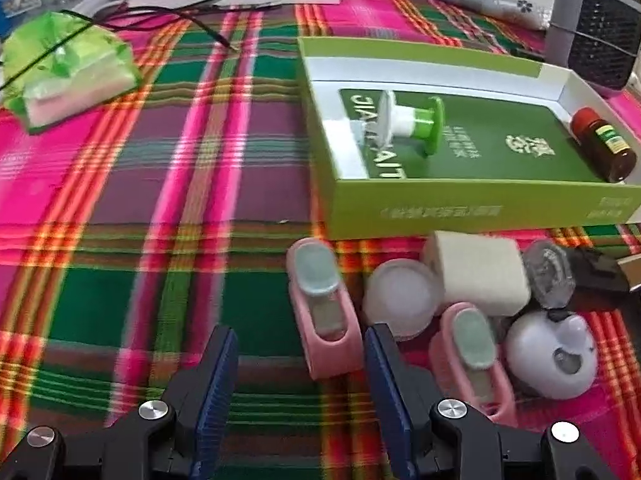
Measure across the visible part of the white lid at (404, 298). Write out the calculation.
True size ≈ 2.7 cm
Endpoints: (369, 277), (433, 316)
Size in the image = √((433 - 369)² + (316 - 277)²) = 75 px
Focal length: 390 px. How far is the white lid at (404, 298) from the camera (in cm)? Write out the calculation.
Depth = focal length · true size / size in the image = 390 · 2.7 / 75 = 14.0 cm
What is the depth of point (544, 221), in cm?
17.3
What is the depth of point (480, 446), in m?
0.06
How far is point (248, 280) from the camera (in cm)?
15.5
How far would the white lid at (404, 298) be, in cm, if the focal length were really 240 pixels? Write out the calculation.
Depth = focal length · true size / size in the image = 240 · 2.7 / 75 = 8.6 cm
